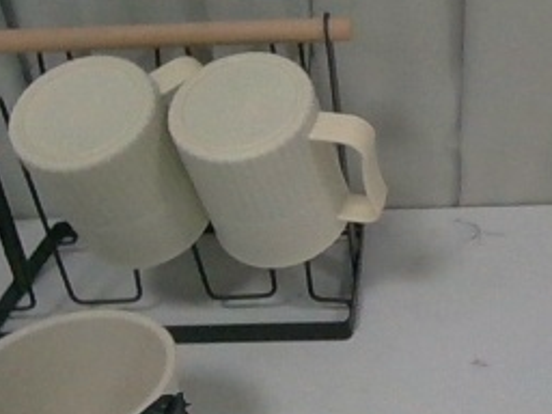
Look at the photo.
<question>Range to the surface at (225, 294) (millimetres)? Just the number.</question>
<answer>569</answer>
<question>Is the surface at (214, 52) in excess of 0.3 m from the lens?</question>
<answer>yep</answer>
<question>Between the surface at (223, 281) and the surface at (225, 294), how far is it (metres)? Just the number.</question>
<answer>0.011</answer>
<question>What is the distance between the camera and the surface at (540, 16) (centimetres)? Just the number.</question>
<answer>52.6</answer>
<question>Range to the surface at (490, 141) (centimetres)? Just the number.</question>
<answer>59.3</answer>
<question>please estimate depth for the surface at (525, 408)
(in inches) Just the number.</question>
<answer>17.8</answer>
